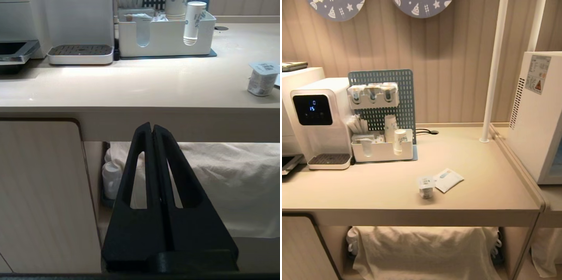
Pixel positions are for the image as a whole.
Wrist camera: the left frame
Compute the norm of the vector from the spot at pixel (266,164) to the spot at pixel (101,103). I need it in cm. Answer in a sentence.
The vector from the spot at pixel (266,164) to the spot at pixel (101,103) has a length of 59cm.
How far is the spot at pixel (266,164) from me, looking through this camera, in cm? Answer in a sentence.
The depth of the spot at pixel (266,164) is 84cm.
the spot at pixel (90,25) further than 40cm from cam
Yes
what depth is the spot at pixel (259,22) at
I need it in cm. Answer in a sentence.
The z-distance from the camera to the spot at pixel (259,22) is 106cm.
